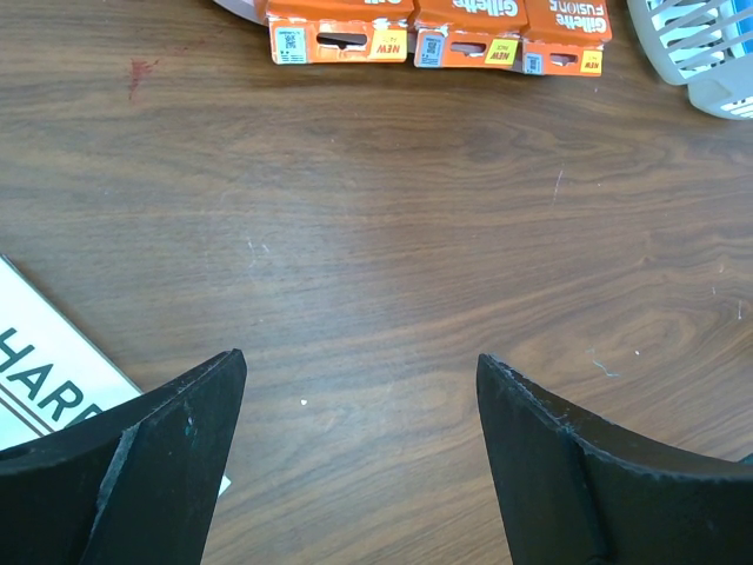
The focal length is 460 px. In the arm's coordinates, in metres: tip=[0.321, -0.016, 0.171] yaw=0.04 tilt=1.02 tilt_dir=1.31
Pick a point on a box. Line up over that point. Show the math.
Box: pixel (310, 30)
Where the gripper would land: (258, 348)
Offset right in the picture: about 0.014 m
Offset up in the picture: about 0.192 m
Picture right, in the arm's axes = (cos(yaw), sin(yaw)) = (cos(0.04), sin(0.04)) = (0.999, 0.040)
Picture up, in the arm's axes = (-sin(yaw), cos(yaw)) = (-0.040, 0.999)
Move = offset right * picture right + offset up * picture up = 0.014 * (0.999, 0.040) + 0.192 * (-0.040, 0.999) = (0.006, 0.192) m
New position = tip + move = (0.321, -0.016) + (0.006, 0.192) = (0.327, 0.176) m
Distance to move = sqrt(0.006^2 + 0.192^2) = 0.192 m
Lined up before the move (within 0.02 m)? 0.192 >= 0.02, so no
